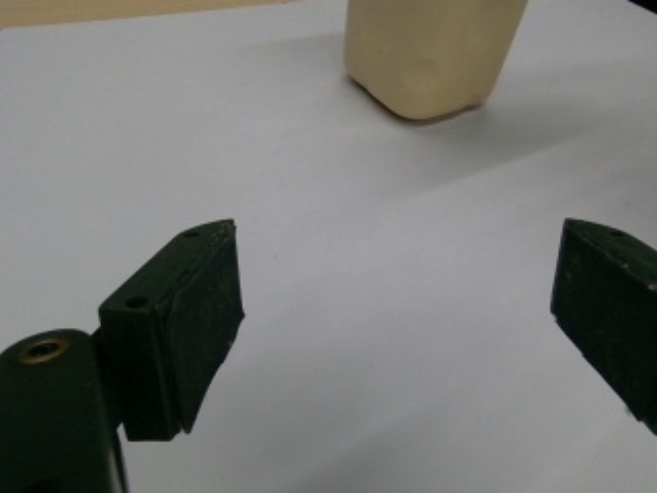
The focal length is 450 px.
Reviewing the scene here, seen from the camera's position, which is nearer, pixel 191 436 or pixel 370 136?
pixel 191 436

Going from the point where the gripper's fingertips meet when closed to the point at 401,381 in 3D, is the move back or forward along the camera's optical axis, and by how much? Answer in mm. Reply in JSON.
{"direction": "forward", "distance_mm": 54}

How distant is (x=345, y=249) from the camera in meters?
0.201

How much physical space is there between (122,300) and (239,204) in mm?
146

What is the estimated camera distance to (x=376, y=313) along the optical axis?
0.588ft

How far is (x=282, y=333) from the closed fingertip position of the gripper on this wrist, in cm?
8.0

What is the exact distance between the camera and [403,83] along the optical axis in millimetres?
250

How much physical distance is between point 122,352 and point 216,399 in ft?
0.288

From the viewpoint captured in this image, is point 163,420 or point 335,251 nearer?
point 163,420

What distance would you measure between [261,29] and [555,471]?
0.334m

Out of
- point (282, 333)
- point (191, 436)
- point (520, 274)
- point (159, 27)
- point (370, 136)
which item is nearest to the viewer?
point (191, 436)

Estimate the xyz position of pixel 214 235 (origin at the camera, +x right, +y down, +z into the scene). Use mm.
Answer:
(-23, -2, 95)

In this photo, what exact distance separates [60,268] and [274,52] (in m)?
0.208

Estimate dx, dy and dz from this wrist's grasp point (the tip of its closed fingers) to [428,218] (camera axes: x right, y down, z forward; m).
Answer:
(0.035, -0.009, 0.111)

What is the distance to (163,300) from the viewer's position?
7.2 centimetres

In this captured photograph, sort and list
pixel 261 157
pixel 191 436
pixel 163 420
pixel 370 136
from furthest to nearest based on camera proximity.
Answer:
pixel 370 136, pixel 261 157, pixel 191 436, pixel 163 420

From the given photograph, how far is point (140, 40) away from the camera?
312 mm

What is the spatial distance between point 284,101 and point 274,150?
0.166ft

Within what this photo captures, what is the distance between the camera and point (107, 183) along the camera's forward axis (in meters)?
0.217

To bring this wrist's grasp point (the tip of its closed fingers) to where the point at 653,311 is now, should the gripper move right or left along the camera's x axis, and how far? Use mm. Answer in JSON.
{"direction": "right", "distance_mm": 41}

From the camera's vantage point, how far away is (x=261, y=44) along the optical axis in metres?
0.324

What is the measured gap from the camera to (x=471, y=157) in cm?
25.5

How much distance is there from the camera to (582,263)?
90mm

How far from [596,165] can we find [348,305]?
192mm

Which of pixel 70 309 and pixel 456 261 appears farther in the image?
pixel 456 261

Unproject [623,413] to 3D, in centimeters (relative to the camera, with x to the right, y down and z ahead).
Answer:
(11.1, 6.3, 15.7)

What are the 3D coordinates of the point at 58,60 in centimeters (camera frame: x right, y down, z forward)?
(-16.3, -11.3, 28.5)
